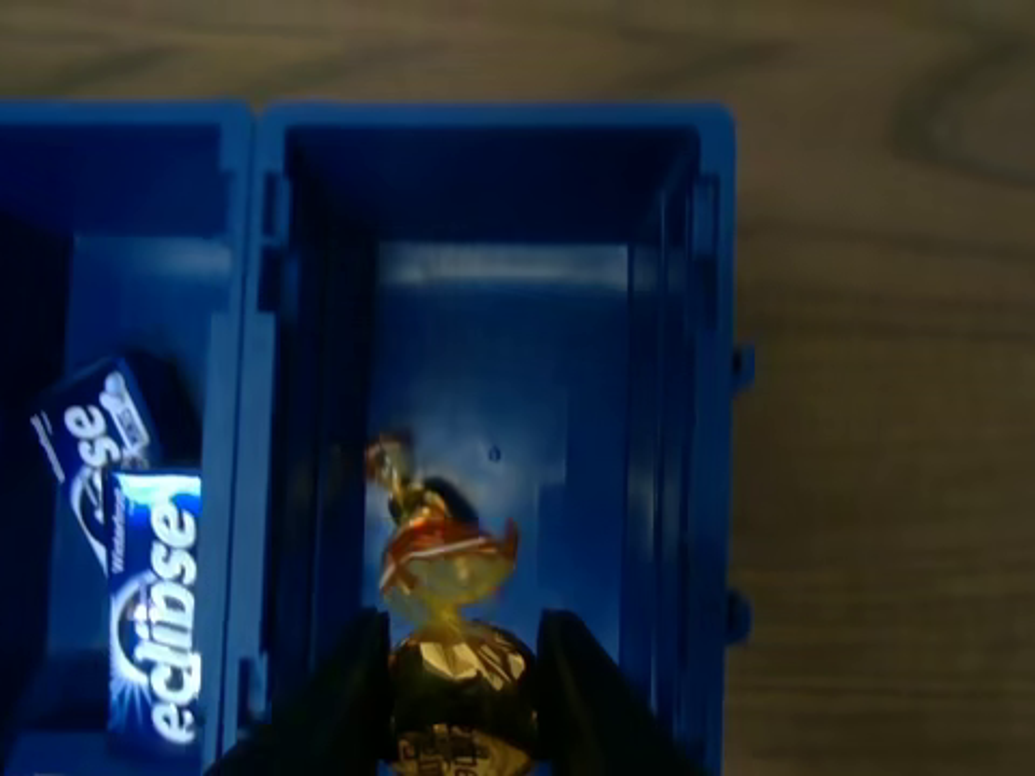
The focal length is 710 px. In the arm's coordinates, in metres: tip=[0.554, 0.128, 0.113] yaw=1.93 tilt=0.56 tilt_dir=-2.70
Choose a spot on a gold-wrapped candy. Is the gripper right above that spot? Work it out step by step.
Gold-wrapped candy: at (460, 690)
Where the gripper would land: (477, 611)
Error right in the picture ≈ -0.001 m
Error up in the picture ≈ -0.005 m
Picture right, in the arm's axes = (cos(yaw), sin(yaw)) = (cos(1.93), sin(1.93)) = (-0.352, 0.936)
Picture up, in the arm's axes = (-sin(yaw), cos(yaw)) = (-0.936, -0.352)
Move = error right × picture right + error up × picture up = -0.001 × (-0.352, 0.936) + (-0.005) × (-0.936, -0.352) = (0.005, 0.001) m
New position = tip + move = (0.554, 0.128) + (0.005, 0.001) = (0.559, 0.129) m
Distance to move = √(0.005² + 0.001²) = 0.005 m
Lined up (within 0.02 m)? 0.005 < 0.02, so yes
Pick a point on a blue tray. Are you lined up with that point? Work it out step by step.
Blue tray: at (712, 324)
Where the gripper would land: (477, 611)
Error right in the picture ≈ 0.044 m
Error up in the picture ≈ 0.050 m
Picture right, in the arm's axes = (cos(yaw), sin(yaw)) = (cos(1.93), sin(1.93)) = (-0.352, 0.936)
Picture up, in the arm's axes = (-sin(yaw), cos(yaw)) = (-0.936, -0.352)
Move = error right × picture right + error up × picture up = 0.044 × (-0.352, 0.936) + 0.050 × (-0.936, -0.352) = (-0.062, 0.024) m
New position = tip + move = (0.554, 0.128) + (-0.062, 0.024) = (0.492, 0.152) m
Distance to move = √((-0.062)² + 0.024²) = 0.066 m
Lined up (within 0.02 m)? 0.066 ≥ 0.02, so no
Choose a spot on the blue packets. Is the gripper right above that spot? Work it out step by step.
Blue packets: at (134, 583)
Where the gripper would land: (477, 611)
Error right in the picture ≈ -0.093 m
Error up in the picture ≈ -0.015 m, after correcting for the viewing angle (in raw pixels, the point is above the landing spot)
Picture right, in the arm's axes = (cos(yaw), sin(yaw)) = (cos(1.93), sin(1.93)) = (-0.352, 0.936)
Picture up, in the arm's axes = (-sin(yaw), cos(yaw)) = (-0.936, -0.352)
Move = error right × picture right + error up × picture up = -0.093 × (-0.352, 0.936) + (-0.015) × (-0.936, -0.352) = (0.047, -0.082) m
New position = tip + move = (0.554, 0.128) + (0.047, -0.082) = (0.601, 0.046) m
Distance to move = √(0.047² + (-0.082)²) = 0.095 m
Lined up (within 0.02 m)? 0.095 ≥ 0.02, so no
